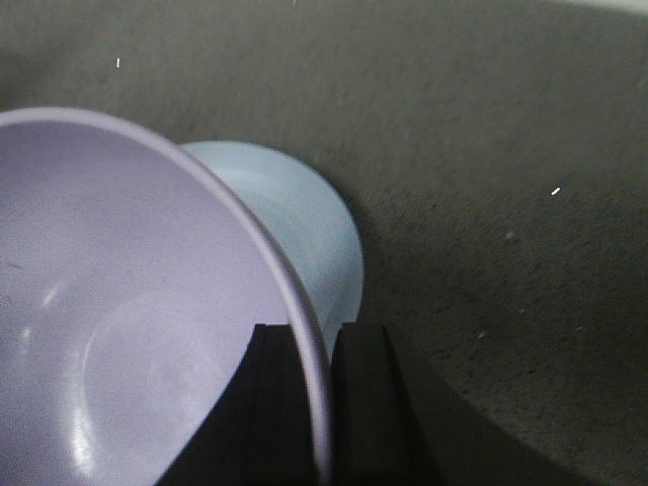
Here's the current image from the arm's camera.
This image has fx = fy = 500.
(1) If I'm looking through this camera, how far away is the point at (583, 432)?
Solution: About 27.3 cm.
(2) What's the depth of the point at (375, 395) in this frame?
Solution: About 8.7 cm.
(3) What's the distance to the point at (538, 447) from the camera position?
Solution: About 27.1 cm.
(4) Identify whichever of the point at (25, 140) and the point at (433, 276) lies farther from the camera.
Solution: The point at (433, 276).
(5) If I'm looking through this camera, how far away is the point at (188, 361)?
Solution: About 15.6 cm.
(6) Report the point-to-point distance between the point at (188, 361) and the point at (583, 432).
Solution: About 22.8 cm.
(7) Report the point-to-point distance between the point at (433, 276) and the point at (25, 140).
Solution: About 26.1 cm.
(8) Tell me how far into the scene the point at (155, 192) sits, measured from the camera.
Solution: About 13.5 cm.
